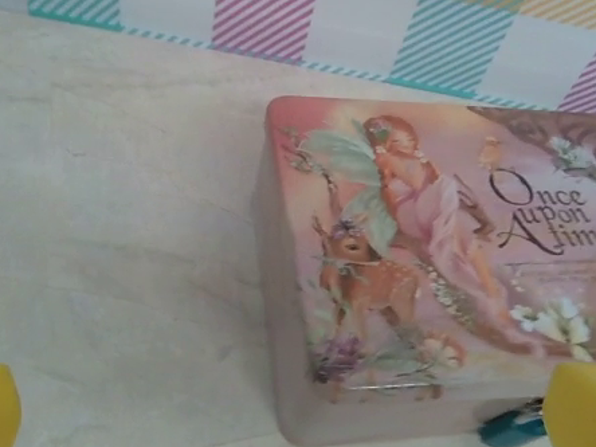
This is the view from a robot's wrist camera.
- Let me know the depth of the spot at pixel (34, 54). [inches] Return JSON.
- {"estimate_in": 16.7}
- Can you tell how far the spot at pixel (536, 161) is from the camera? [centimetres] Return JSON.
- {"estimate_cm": 32.0}
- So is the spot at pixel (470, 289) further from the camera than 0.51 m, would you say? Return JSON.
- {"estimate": false}
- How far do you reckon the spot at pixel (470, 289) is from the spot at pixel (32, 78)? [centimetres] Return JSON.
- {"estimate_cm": 36.1}
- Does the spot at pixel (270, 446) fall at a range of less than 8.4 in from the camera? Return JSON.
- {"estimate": false}
